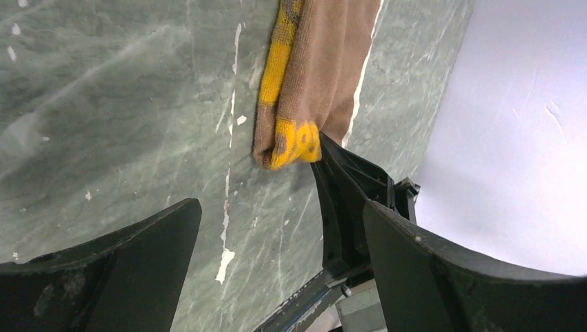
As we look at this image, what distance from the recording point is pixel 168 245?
4.37 inches

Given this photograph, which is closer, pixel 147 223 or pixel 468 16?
pixel 147 223

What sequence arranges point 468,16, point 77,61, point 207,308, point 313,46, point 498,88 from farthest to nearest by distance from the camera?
1. point 498,88
2. point 468,16
3. point 207,308
4. point 313,46
5. point 77,61

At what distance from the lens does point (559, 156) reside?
598mm

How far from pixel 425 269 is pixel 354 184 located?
165mm

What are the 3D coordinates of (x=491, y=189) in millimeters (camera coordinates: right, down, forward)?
(464, 51, 692)

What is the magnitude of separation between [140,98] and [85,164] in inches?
1.68

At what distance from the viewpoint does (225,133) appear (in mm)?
209

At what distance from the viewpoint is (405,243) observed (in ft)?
0.305

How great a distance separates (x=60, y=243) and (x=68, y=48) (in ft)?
0.315

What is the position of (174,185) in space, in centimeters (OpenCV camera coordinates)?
(-7.6, 1.1, 19.2)

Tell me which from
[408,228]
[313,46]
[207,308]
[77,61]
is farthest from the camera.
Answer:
[207,308]

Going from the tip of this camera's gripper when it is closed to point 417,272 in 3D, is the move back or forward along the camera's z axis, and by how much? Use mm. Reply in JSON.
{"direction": "back", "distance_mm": 65}

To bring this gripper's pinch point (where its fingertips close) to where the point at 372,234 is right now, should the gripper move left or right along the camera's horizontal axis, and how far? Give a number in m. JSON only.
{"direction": "right", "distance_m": 0.041}

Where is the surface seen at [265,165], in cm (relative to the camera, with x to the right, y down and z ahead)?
(-2.2, -0.2, 24.7)

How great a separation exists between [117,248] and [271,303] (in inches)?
12.44

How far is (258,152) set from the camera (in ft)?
0.776

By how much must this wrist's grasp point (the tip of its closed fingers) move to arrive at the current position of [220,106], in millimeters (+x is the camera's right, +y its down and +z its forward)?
(-42, -58, 48)

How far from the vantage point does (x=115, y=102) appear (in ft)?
0.483

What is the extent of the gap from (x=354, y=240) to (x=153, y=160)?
15.6 centimetres

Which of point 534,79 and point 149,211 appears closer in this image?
point 149,211

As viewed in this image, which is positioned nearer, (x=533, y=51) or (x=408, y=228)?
(x=408, y=228)

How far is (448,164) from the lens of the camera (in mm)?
739

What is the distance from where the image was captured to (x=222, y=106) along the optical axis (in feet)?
0.652

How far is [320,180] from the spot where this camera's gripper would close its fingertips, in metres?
0.123

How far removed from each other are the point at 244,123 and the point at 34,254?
14.0 centimetres

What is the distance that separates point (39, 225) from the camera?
5.55 inches
